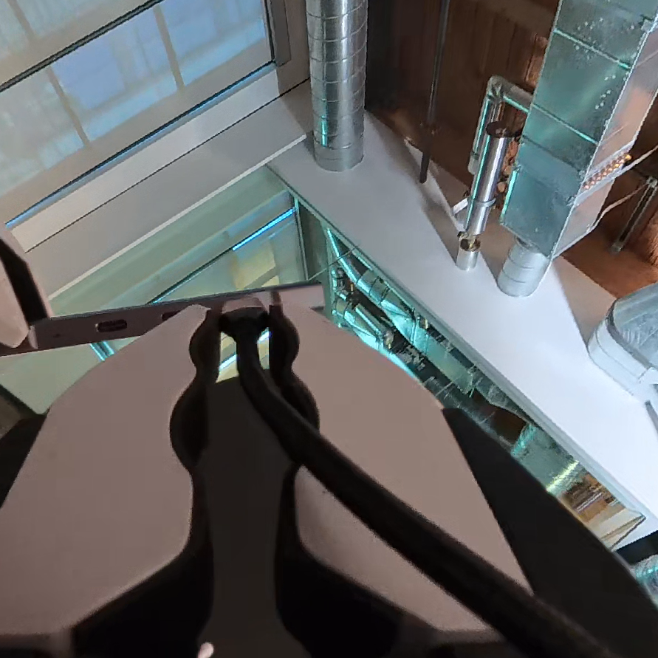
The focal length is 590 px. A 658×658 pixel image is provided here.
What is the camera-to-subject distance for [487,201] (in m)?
2.951

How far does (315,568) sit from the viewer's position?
0.071m

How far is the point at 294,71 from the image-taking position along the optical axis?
3.968m

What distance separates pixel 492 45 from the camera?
10.986 ft

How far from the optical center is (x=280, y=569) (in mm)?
75

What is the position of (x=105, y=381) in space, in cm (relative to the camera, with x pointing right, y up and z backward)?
(-3.9, -0.9, -9.8)

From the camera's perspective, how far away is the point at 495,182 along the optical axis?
9.323ft

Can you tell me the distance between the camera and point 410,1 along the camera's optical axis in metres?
3.580

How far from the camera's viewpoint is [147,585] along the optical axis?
66 mm

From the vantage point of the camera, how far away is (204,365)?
0.119 m
